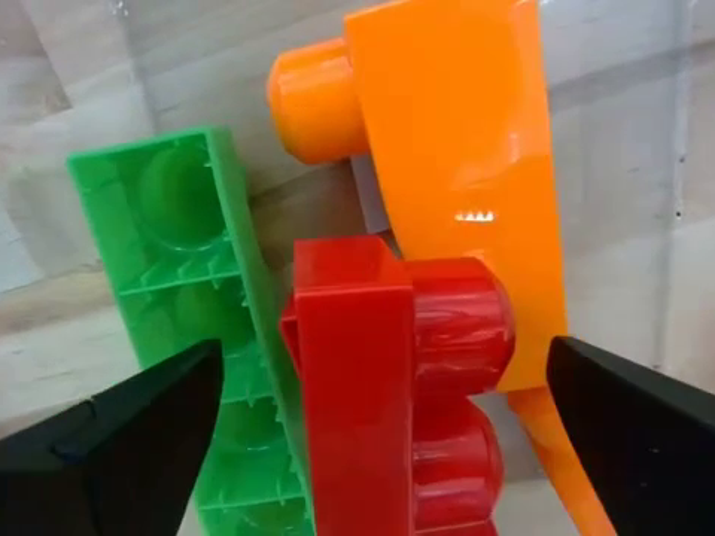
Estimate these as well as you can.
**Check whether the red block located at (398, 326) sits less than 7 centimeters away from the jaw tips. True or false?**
true

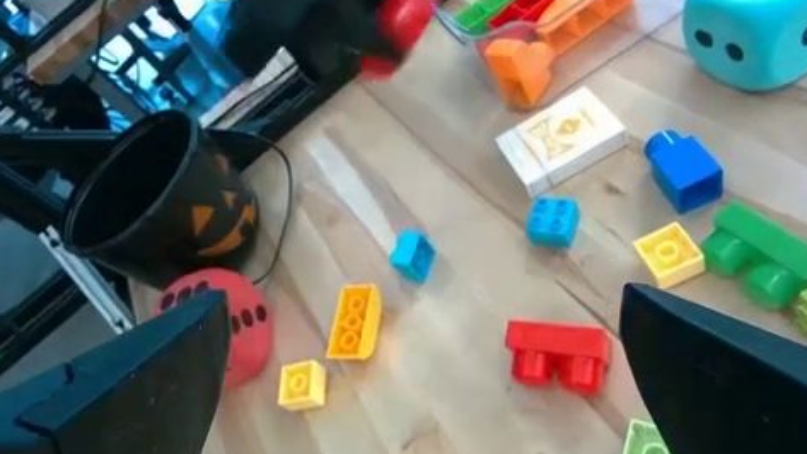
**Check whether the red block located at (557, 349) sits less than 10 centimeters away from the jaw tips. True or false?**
false

